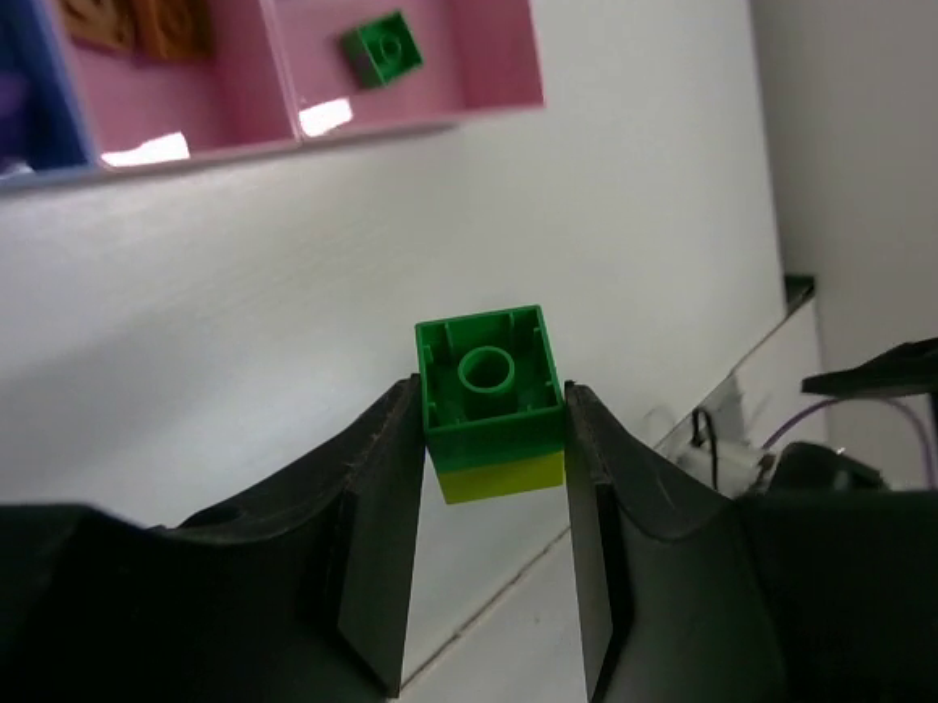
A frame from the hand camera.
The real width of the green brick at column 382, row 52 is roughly 3.6 cm.
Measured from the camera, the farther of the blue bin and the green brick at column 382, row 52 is the green brick.
